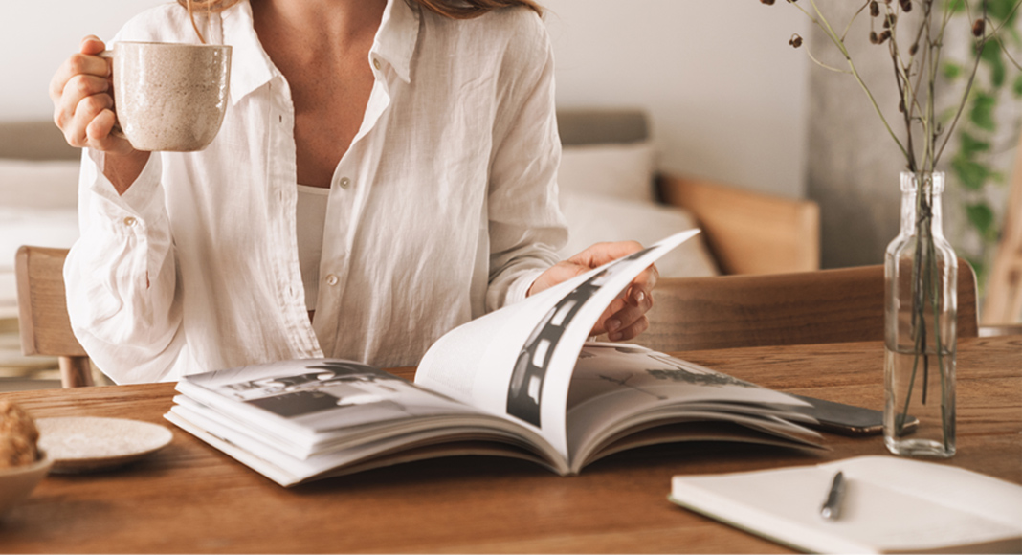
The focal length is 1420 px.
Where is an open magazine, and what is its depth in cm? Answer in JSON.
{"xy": [487, 393], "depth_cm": 97.7}
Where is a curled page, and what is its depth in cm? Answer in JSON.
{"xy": [531, 345], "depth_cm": 95.0}
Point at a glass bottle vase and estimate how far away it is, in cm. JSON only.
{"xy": [921, 325], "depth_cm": 91.6}
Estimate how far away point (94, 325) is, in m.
1.34
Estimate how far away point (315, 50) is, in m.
1.46
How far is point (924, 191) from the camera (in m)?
0.90
